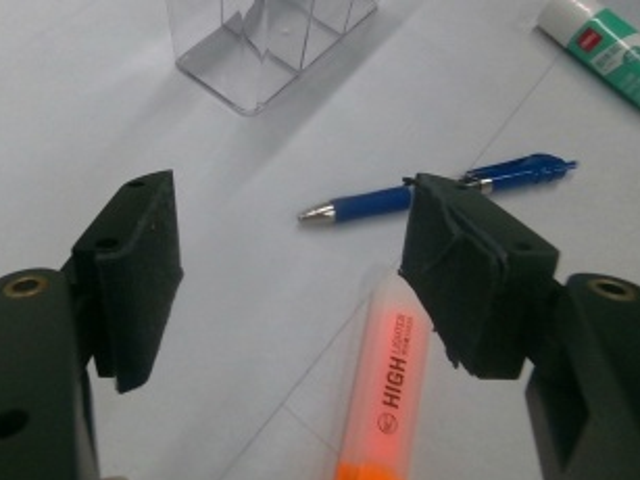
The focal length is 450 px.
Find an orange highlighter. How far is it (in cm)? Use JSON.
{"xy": [380, 426], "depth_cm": 16.4}
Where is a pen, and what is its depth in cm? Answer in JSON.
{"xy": [540, 168], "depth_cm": 22.4}
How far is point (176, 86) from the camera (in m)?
0.245
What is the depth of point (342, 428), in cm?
17.7
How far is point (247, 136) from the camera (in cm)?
23.3
